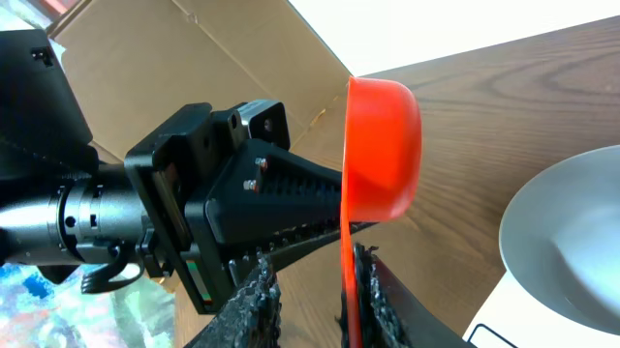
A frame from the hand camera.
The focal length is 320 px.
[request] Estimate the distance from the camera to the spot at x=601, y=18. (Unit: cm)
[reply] ~39.4 cm
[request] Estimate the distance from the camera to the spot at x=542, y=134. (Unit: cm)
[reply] ~34.1 cm
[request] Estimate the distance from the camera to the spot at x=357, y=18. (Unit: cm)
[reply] ~74.0 cm
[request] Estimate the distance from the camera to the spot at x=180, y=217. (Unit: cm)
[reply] ~13.7 cm
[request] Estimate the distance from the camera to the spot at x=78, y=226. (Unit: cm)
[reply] ~15.1 cm
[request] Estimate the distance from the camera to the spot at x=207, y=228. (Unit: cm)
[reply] ~13.2 cm
